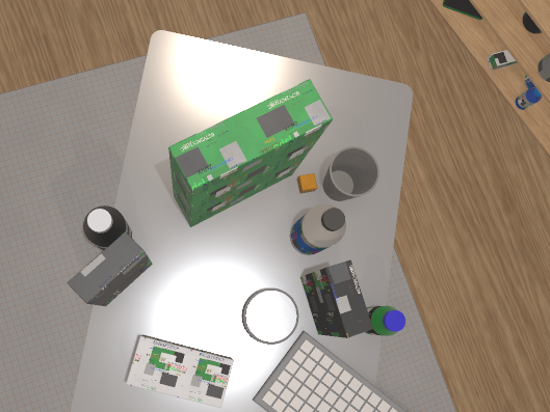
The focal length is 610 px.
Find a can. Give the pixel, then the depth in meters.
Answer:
(269, 316), 0.919 meters

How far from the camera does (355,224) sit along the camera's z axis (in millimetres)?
1000

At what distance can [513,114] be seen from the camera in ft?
6.795

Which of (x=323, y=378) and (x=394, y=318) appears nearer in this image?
(x=394, y=318)

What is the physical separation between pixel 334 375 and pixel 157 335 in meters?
0.277

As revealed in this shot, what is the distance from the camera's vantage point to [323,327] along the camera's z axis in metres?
0.903

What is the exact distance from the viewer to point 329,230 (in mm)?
828

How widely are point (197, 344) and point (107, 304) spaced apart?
146mm

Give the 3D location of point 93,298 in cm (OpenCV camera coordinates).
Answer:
(-22.2, 11.3, 74.9)

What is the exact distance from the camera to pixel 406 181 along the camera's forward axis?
6.475 ft

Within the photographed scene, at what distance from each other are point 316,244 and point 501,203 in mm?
1340

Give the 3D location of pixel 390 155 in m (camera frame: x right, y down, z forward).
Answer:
(0.194, -0.086, 1.030)

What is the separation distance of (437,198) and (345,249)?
1074 millimetres

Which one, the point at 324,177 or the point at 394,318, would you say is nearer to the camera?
the point at 394,318

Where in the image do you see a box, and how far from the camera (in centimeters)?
(337, 301), 79.0 centimeters

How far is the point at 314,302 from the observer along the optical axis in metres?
0.918

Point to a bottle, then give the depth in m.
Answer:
(386, 321), 0.860 m

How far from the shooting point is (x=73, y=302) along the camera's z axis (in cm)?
91.7

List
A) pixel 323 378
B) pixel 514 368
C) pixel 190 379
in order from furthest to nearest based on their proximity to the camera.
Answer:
pixel 514 368 > pixel 323 378 > pixel 190 379

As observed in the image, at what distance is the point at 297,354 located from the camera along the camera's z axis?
932 millimetres
